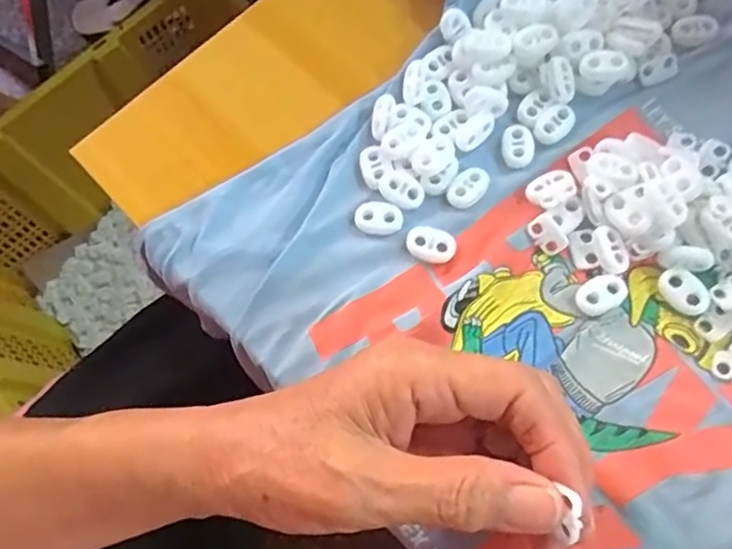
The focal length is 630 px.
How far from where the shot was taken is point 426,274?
28.8 cm

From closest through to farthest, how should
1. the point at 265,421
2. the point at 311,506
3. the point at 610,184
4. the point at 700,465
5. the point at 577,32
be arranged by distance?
the point at 311,506
the point at 265,421
the point at 700,465
the point at 610,184
the point at 577,32

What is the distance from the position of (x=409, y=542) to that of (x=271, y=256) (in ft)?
0.458

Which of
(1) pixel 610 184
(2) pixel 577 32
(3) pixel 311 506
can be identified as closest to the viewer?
(3) pixel 311 506

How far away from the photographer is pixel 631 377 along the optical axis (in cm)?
26.8

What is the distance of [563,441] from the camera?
0.201m

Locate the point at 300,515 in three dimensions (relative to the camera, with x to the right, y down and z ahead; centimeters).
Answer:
(-2.1, 7.8, 20.4)

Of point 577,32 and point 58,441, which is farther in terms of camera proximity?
point 577,32

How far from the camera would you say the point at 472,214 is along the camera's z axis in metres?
0.297

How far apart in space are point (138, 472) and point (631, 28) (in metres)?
0.298

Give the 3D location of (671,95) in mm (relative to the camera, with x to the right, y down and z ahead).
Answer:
(149, -88, 308)

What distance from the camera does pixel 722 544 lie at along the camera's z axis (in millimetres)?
242

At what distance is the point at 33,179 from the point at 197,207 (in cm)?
57.1

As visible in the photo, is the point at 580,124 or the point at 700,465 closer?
the point at 700,465

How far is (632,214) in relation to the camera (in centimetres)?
27.4

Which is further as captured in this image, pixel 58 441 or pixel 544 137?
pixel 544 137

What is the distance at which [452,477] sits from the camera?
0.198 m

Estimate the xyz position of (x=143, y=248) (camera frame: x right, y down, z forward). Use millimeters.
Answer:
(-108, -13, 306)

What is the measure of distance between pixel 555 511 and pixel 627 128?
19.2 cm

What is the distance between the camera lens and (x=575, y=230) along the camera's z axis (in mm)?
289

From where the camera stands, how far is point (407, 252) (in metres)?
0.292

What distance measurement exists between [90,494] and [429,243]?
0.570ft

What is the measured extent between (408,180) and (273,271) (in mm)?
77
